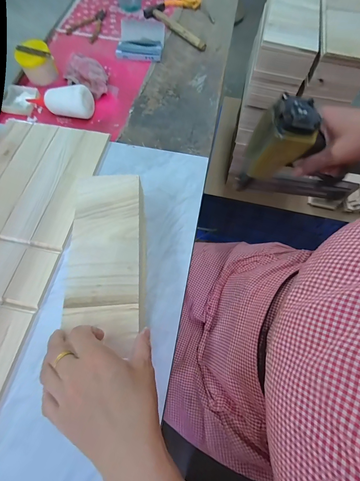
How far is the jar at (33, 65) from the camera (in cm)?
56.1
